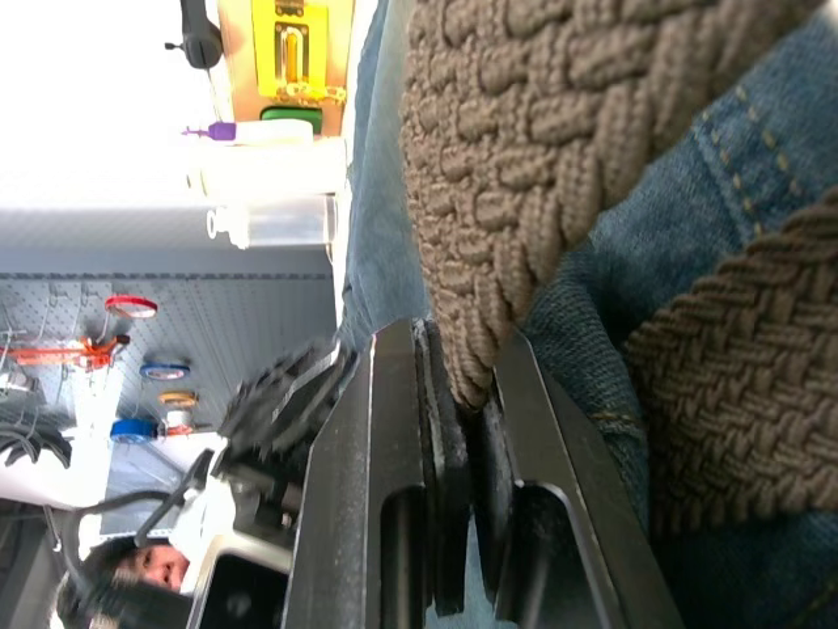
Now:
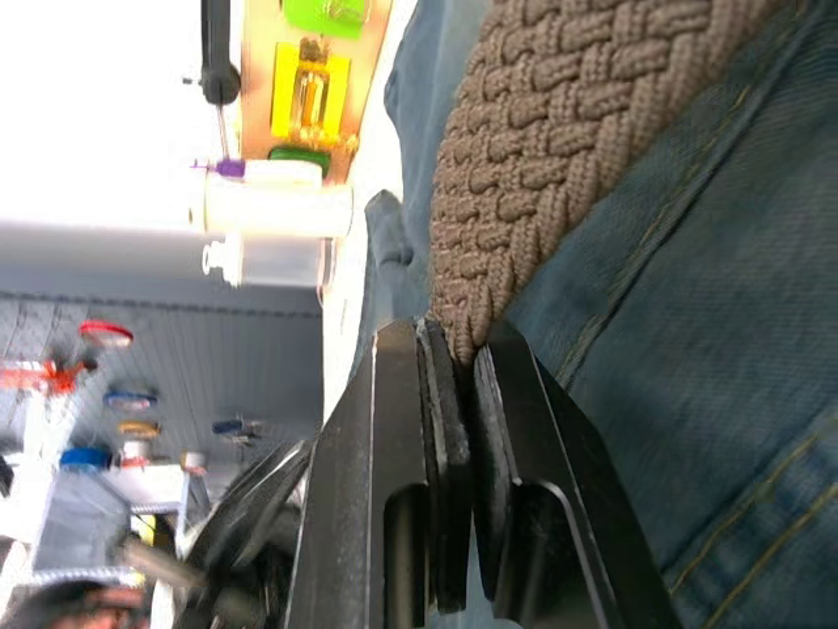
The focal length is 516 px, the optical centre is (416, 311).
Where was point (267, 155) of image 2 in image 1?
[259, 116]
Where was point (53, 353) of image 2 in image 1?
[86, 329]
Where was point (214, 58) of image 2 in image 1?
[192, 19]
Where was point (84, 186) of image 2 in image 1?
[93, 165]
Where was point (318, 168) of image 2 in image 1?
[309, 124]
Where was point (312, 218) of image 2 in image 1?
[307, 174]
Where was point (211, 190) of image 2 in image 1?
[207, 155]
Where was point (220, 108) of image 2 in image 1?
[207, 72]
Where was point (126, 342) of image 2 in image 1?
[152, 314]
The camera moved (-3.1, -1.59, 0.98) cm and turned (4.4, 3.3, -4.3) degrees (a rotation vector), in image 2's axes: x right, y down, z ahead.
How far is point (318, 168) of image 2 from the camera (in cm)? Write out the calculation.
Match in image 1: (309, 124)
Lens distortion: small
Without the rotation = (309, 124) rotated by (-4.4, -3.3, 4.3) degrees = (293, 157)
Shift in x = 293 - 318 = -25 px
Pixels from centre = 293 - 416 = -123 px
Depth = (focal length * move right - pixels from centre * move ahead) / shift = (516 * (-3.1) - (-123) * 0.98) / (-25) = (-1599.6 - (-120.54)) / (-25) = -1479.06 / (-25) = 59.2 cm
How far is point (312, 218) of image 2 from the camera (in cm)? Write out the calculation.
Match in image 1: (307, 174)
Lens distortion: small
Without the rotation = (307, 174) rotated by (-4.4, -3.3, 4.3) degrees = (287, 205)
Shift in x = 287 - 312 = -25 px
Pixels from centre = 287 - 416 = -129 px
Depth = (focal length * move right - pixels from centre * move ahead) / shift = (516 * (-3.1) - (-129) * 0.98) / (-25) = (-1599.6 - (-126.42)) / (-25) = -1473.18 / (-25) = 58.9 cm
